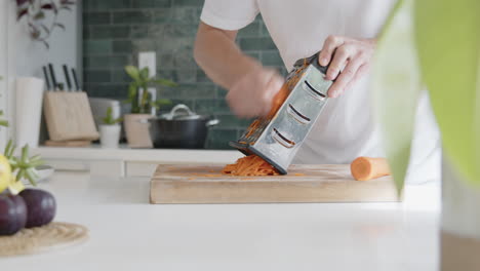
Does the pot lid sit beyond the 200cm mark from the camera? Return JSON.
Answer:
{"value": true}
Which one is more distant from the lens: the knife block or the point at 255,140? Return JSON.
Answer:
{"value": "knife block"}
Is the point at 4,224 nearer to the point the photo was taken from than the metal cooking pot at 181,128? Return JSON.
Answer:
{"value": true}
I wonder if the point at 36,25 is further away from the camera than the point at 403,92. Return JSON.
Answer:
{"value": true}
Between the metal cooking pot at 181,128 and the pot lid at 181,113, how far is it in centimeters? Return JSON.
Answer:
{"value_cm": 16}
